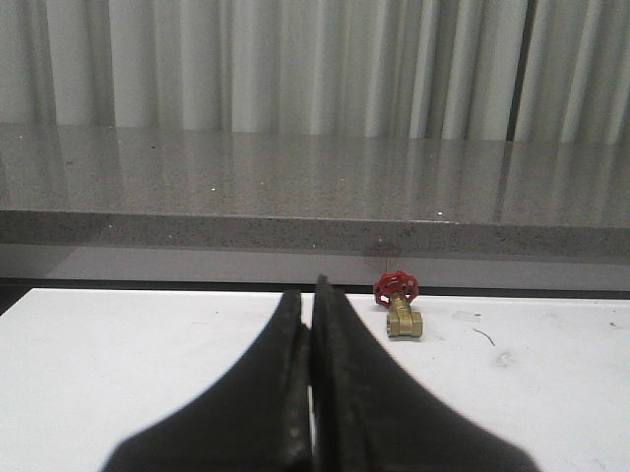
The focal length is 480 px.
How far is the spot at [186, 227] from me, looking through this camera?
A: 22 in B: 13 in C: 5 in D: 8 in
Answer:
A
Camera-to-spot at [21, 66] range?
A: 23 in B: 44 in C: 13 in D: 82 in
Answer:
B
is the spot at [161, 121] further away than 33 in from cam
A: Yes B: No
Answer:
A
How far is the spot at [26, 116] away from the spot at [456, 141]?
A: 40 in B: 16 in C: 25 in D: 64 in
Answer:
A
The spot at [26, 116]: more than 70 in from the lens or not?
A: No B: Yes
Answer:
A
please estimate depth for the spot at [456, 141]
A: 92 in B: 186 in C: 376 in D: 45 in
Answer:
D
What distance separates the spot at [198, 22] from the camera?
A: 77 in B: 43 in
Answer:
B
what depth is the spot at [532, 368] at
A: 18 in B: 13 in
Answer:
A
